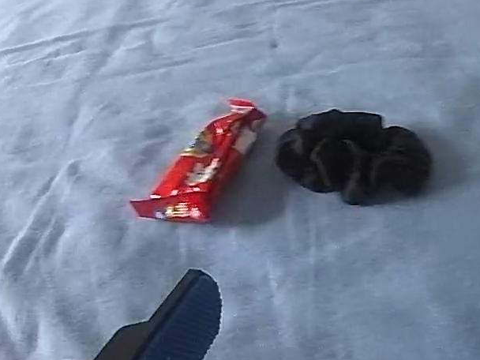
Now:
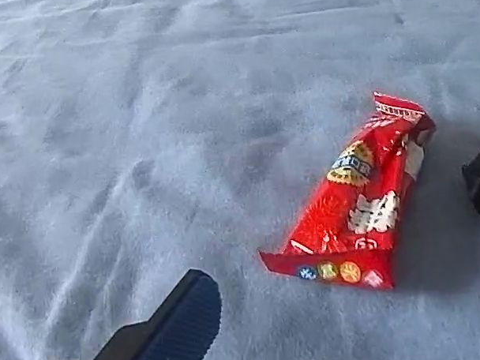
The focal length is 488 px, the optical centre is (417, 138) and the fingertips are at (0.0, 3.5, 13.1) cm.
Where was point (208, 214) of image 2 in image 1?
[111, 187]
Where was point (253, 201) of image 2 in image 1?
[140, 178]
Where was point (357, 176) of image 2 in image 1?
[198, 151]
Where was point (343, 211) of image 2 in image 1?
[183, 173]
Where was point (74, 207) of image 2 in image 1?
[28, 194]
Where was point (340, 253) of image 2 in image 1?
[175, 197]
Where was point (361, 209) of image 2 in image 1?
[197, 171]
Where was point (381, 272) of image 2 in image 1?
[199, 208]
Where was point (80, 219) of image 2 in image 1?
[31, 200]
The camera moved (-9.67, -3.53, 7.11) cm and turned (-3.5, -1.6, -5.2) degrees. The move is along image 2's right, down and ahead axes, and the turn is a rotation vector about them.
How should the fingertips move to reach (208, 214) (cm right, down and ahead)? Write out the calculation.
In image 1: (111, 187)
Lens distortion: significant, but it mostly cancels in the depth
Corrected for the turn = (111, 187) rotated by (3.5, 1.6, 5.2) degrees = (129, 130)
Disparity in y = 130 - 214 = -84 px
Pixels from centre = 130 - 138 = -8 px
Depth = (focal length · move down - pixels from centre · move ahead) / disparity = (488 · (-3.53) - (-8) · 7.11) / (-84) = (-1722.64 - (-56.88)) / (-84) = -1665.76 / (-84) = 19.8 cm
Right of the camera ≈ -9.2 cm
Down from the camera ≈ 3.3 cm
Offset = (right, down, depth) - fingertips = (-9.2, 3.3, 19.8) - (0.0, 3.5, 13.1) = (-9.2, -0.2, 6.7) cm
Is that point where the fingertips would close? no
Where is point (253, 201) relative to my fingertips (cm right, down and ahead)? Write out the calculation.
In image 1: (140, 178)
Lens distortion: too large to triangulate
Estimated depth ≈ 20.9 cm
Right of the camera ≈ -7.3 cm
Down from the camera ≈ 2.9 cm
Offset = (right, down, depth) - fingertips = (-7.3, 2.9, 20.9) - (0.0, 3.5, 13.1) = (-7.3, -0.6, 7.8) cm
Is that point where the fingertips would close? no
